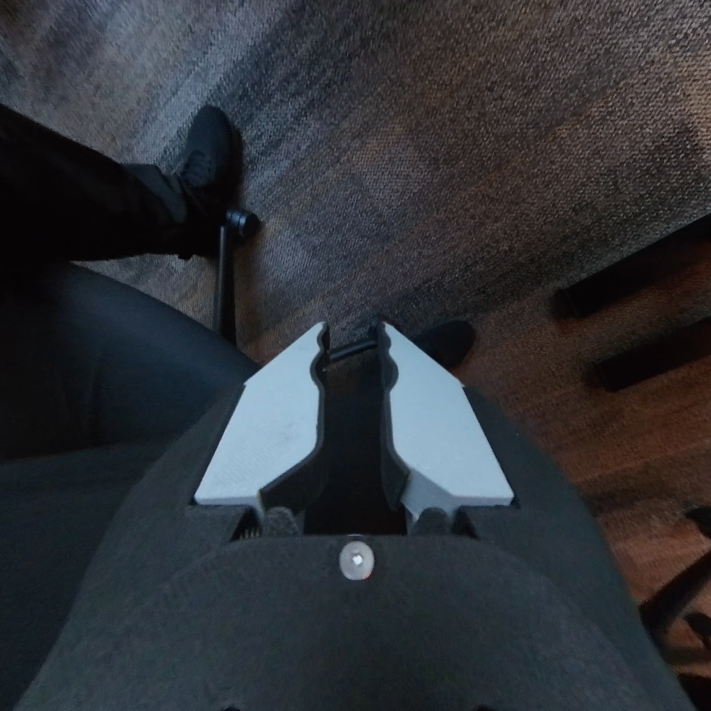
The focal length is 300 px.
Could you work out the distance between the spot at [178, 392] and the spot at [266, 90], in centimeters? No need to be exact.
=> 64
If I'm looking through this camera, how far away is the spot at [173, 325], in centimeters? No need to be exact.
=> 30
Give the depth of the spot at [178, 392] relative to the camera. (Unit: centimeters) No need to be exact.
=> 27
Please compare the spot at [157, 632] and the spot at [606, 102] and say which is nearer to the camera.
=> spot at [157, 632]
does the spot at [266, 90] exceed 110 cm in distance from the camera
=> no
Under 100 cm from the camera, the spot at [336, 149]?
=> yes
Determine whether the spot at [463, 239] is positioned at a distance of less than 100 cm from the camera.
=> yes
